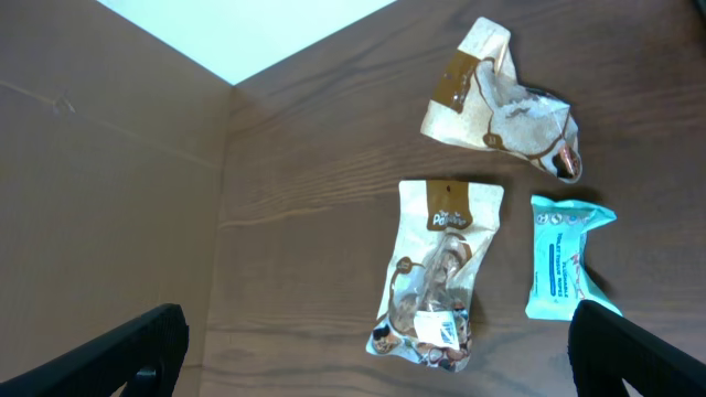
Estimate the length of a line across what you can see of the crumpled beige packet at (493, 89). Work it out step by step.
Physical size ~ 15.9 cm
Edges: (444, 74), (573, 116)
Apparent size = sqrt((573 - 444)**2 + (116 - 74)**2) = 136 px
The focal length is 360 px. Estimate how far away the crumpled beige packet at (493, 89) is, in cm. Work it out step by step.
Depth = focal length * physical size / apparent size = 360 * 15.9 / 136 = 42.1 cm
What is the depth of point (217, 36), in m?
0.689
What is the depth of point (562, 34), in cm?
44.0
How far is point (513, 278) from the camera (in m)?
0.399
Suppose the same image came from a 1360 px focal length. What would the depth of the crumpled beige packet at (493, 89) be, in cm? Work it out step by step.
Depth = focal length * physical size / apparent size = 1360 * 15.9 / 136 = 159.0 cm
